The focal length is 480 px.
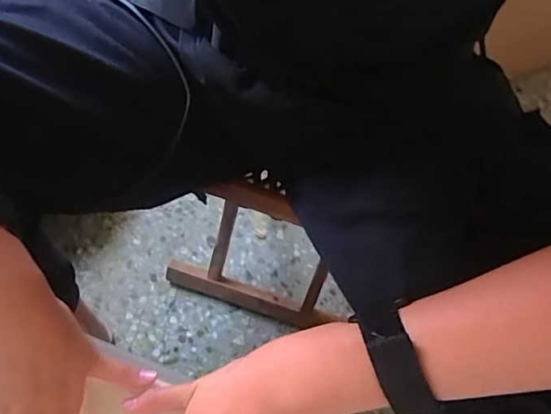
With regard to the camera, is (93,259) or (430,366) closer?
(430,366)

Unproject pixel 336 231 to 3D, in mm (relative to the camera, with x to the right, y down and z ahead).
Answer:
(52, 23, 430)

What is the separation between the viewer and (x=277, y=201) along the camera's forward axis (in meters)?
0.522

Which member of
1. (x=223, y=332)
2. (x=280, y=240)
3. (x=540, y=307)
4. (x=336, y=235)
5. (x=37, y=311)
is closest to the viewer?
(x=540, y=307)

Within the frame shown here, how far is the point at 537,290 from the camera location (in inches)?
9.05

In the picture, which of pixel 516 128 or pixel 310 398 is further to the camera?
pixel 516 128

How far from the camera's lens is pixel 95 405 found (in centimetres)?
30.6

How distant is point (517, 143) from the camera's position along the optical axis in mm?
384

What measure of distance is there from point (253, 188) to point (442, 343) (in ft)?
1.078

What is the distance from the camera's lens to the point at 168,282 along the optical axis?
781 millimetres

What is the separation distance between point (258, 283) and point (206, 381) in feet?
1.665

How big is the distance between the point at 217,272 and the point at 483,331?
56.7cm

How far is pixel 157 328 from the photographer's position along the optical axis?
2.432ft

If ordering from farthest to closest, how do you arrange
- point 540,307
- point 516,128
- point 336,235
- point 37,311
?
point 336,235, point 516,128, point 37,311, point 540,307

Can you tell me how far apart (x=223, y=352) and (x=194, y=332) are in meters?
0.058

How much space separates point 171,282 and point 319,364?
1.870 feet

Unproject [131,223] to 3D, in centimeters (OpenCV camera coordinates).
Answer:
(-25.3, 3.1, 82.7)

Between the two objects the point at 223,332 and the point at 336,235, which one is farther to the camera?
the point at 223,332

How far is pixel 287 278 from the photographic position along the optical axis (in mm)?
807

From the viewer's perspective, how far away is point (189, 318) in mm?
754

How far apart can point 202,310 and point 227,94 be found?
17.63 inches

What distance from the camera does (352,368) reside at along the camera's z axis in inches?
9.53

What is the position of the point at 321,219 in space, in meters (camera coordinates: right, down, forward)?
(0.040, 0.014, 0.447)
